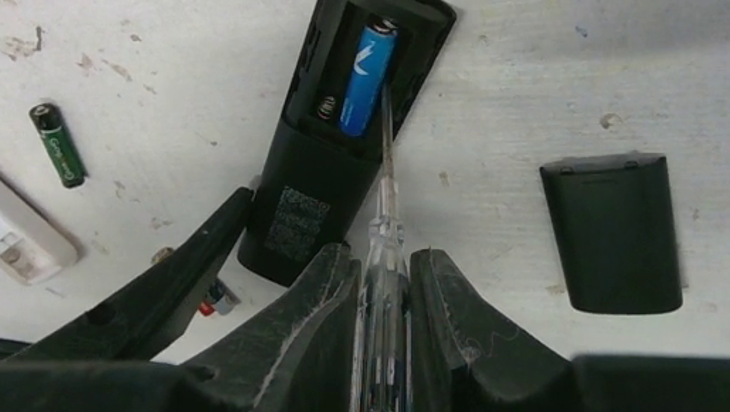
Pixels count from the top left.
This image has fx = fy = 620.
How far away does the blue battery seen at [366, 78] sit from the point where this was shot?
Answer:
about 0.188 m
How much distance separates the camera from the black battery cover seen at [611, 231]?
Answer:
about 0.205 m
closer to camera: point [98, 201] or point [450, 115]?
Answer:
point [450, 115]
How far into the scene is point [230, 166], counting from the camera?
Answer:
about 0.262 m
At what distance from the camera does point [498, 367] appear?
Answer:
about 0.073 m
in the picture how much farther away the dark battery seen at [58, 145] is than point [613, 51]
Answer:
about 0.114 m
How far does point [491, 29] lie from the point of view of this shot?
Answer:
about 0.179 m
